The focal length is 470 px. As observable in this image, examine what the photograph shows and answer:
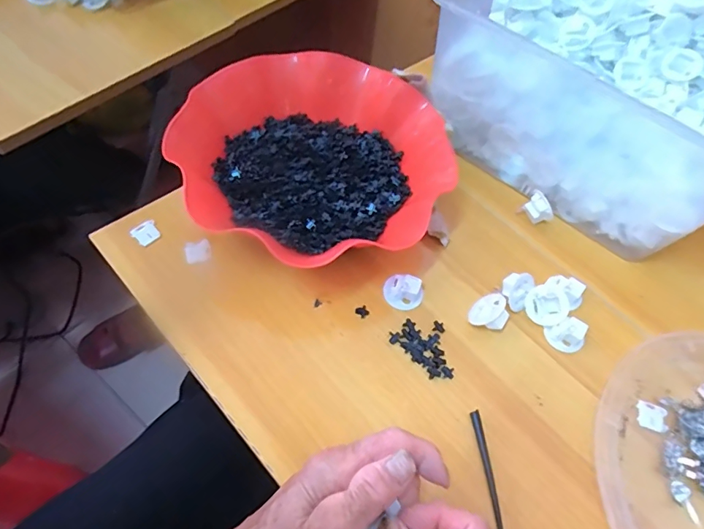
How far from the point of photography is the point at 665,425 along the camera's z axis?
0.348m

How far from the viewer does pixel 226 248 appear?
1.269 feet

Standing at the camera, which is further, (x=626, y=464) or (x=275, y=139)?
(x=275, y=139)

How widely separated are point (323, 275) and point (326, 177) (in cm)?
9.1

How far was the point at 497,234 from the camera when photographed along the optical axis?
0.427 meters

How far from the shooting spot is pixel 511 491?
0.324m

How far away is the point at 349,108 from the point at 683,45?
304 mm

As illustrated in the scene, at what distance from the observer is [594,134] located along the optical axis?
0.439m

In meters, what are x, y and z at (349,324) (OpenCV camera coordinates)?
(-0.002, 0.047, 0.371)

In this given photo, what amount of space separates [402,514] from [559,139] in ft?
1.137

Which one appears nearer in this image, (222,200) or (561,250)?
(222,200)

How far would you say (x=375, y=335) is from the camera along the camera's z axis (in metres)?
0.367

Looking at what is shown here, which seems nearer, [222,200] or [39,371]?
[222,200]

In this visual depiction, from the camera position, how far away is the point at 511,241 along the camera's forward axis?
42.6 cm

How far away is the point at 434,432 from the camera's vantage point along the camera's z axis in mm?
337

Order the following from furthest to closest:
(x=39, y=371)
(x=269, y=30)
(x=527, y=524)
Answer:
(x=39, y=371) → (x=269, y=30) → (x=527, y=524)

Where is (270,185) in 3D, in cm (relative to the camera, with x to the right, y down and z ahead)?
(-6.7, -6.5, 39.0)

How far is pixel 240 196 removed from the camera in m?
0.381

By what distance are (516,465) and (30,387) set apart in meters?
0.741

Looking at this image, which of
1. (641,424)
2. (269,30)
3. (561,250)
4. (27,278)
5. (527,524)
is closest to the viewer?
(527,524)

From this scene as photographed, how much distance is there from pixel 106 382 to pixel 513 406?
0.677 m

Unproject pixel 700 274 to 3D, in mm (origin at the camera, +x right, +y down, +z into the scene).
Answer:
(317, 9, 429)

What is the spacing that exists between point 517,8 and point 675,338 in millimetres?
324
